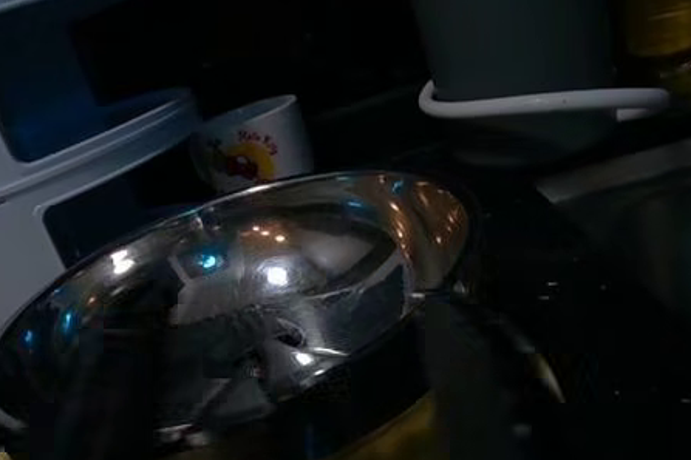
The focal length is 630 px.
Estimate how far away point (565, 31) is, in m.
0.40
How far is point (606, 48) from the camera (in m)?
0.41
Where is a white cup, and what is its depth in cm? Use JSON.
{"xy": [257, 144], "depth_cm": 47.0}
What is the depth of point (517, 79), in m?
0.41
